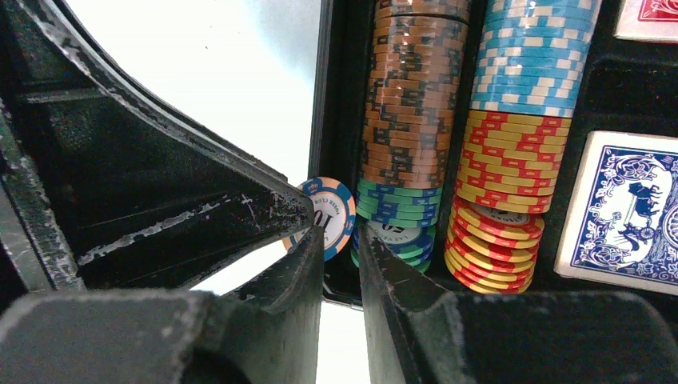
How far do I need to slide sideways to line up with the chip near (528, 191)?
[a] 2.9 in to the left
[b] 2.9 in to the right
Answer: b
